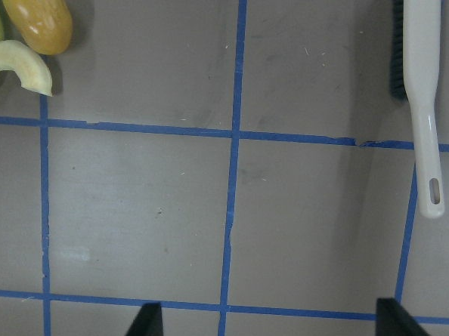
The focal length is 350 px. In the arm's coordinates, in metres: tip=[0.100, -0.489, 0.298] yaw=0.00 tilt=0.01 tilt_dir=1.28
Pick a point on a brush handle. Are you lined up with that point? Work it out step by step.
Brush handle: at (421, 13)
Going straight down, the gripper lands at: (250, 205)
Offset right in the picture ≈ 0.184 m
Offset up in the picture ≈ 0.215 m
Picture right, in the arm's axes = (cos(yaw), sin(yaw)) = (cos(0.00), sin(0.00)) = (1.000, 0.000)
Picture up, in the arm's axes = (-sin(yaw), cos(yaw)) = (0.000, 1.000)
Move = offset right * picture right + offset up * picture up = 0.184 * (1.000, 0.000) + 0.215 * (0.000, 1.000) = (0.184, 0.215) m
New position = tip + move = (0.100, -0.489) + (0.184, 0.215) = (0.284, -0.274) m
Length of the move = sqrt(0.184^2 + 0.215^2) = 0.283 m
Lined up (within 0.02 m)? 0.283 >= 0.02, so no
